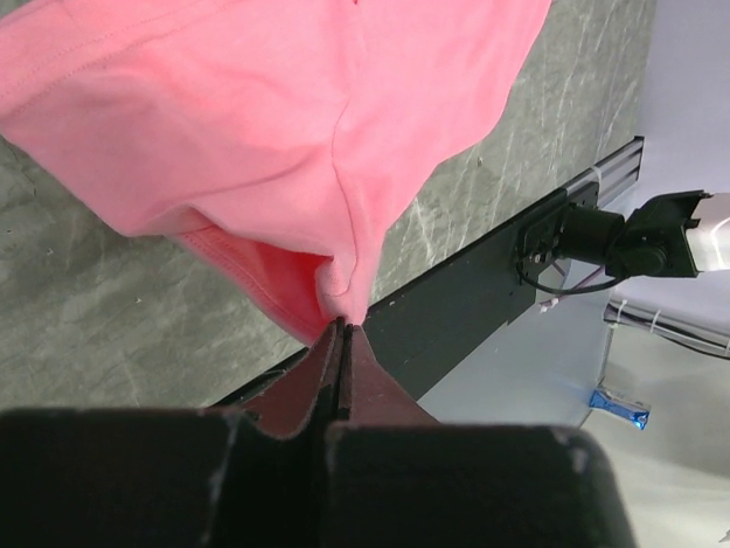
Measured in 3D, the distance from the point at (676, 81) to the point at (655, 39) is 2.6 in.
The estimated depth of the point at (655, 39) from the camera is 25.4 in.
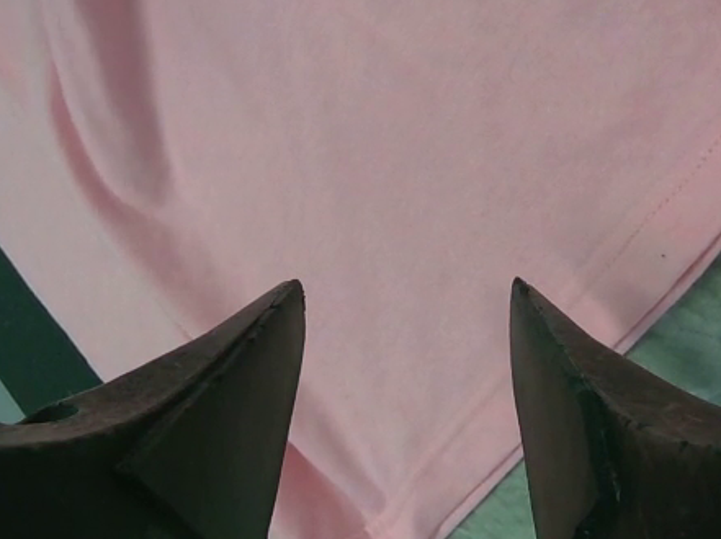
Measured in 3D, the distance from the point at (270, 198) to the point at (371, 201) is 2.0 in.
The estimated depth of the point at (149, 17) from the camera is 10.8 in.
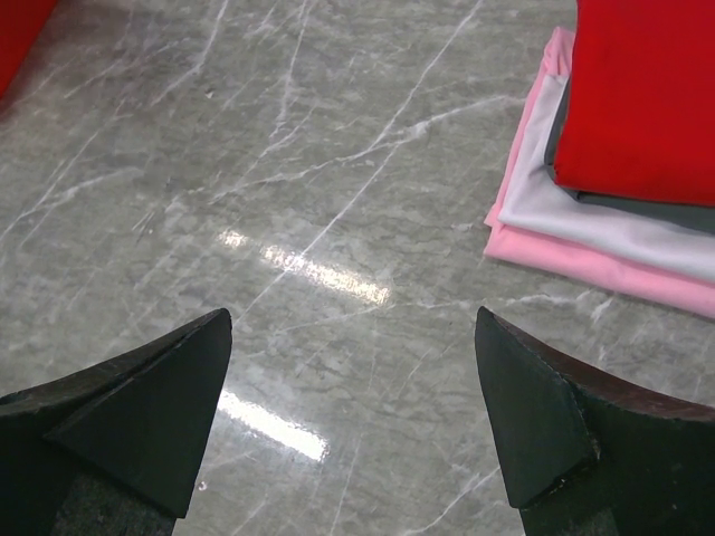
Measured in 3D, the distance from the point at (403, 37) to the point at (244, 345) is 13.1 in.
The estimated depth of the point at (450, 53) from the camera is 16.4 in.
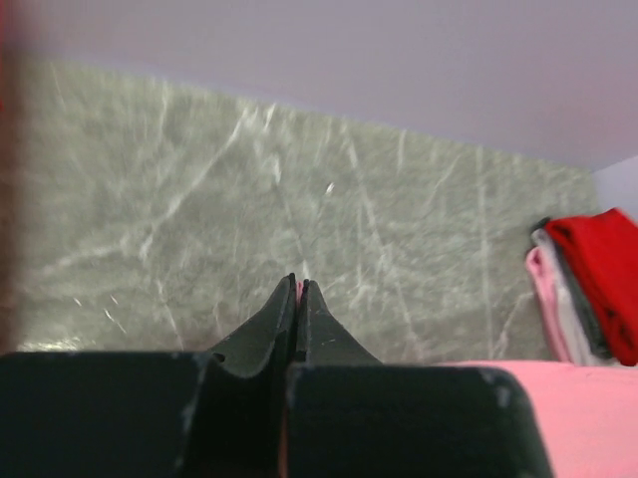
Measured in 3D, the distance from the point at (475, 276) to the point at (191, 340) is 13.8 in.
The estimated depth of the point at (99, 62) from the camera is 12.6 in.
